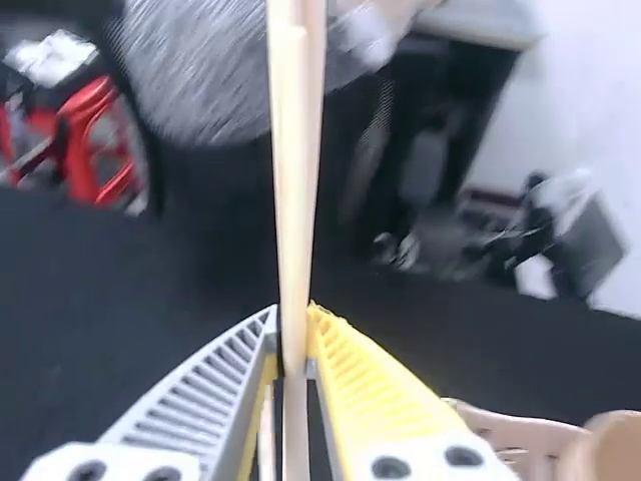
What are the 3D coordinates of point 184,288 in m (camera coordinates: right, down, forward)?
(-0.134, 0.057, 0.489)

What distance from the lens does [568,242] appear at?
52.82 inches

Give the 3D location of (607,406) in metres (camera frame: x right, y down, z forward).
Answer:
(0.286, 0.164, 0.436)

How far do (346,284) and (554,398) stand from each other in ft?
0.76

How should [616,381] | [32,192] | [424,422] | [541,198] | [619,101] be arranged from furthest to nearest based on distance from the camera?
[541,198], [619,101], [32,192], [616,381], [424,422]

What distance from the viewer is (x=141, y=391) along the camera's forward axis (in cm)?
40.1

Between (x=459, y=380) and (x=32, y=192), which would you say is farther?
(x=32, y=192)

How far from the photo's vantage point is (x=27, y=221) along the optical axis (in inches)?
21.18

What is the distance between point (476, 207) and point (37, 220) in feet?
4.84

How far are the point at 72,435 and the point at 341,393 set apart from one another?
359 millimetres

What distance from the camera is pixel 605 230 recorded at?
118.9 centimetres

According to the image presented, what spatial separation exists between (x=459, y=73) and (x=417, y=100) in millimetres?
1052

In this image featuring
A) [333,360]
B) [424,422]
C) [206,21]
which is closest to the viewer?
[424,422]

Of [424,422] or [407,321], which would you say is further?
[407,321]

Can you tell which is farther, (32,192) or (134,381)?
(32,192)

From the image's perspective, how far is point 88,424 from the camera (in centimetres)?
37.5

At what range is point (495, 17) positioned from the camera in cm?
135.2

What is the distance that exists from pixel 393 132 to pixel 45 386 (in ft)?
1.48

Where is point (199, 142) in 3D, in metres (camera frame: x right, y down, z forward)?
(-0.108, -0.091, 0.449)

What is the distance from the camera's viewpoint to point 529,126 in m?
1.49

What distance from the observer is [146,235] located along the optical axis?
541 mm

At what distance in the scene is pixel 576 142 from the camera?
141.4 cm

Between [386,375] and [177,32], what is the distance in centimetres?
37.5
